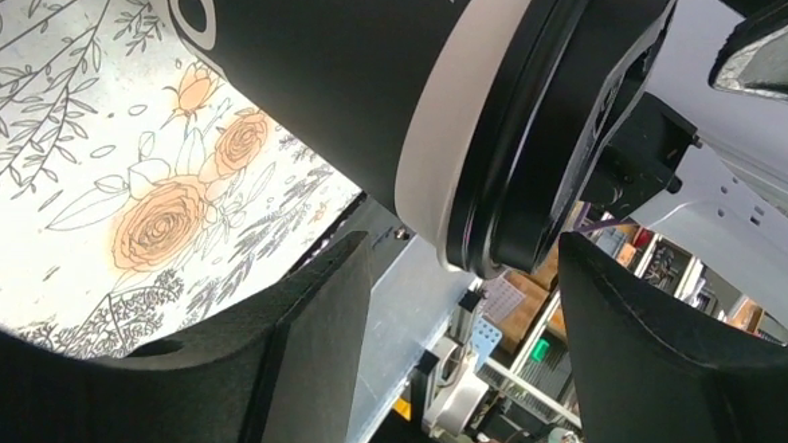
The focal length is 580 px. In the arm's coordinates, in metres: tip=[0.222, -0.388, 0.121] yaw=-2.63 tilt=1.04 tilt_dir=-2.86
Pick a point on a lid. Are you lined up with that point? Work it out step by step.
Lid: pixel (561, 117)
Where the gripper would land, going straight down: (168, 64)
Offset right in the image ≈ 0.011 m
Offset up in the image ≈ 0.051 m, ignoring height (the point only appears below the landing spot because of the viewpoint)
Image right, in the arm's axes = (cos(yaw), sin(yaw)) = (cos(-2.63), sin(-2.63)) = (-0.872, -0.490)
Image up, in the arm's axes = (-sin(yaw), cos(yaw)) = (0.490, -0.872)
Move = offset right × image right + offset up × image up = 0.011 × (-0.872, -0.490) + 0.051 × (0.490, -0.872) = (0.015, -0.050) m
Target = tip + move = (0.222, -0.388) + (0.015, -0.050) = (0.237, -0.438) m
Length of the move = √(0.015² + (-0.050)²) = 0.052 m
Lined up (within 0.02 m)? 0.052 ≥ 0.02, so no
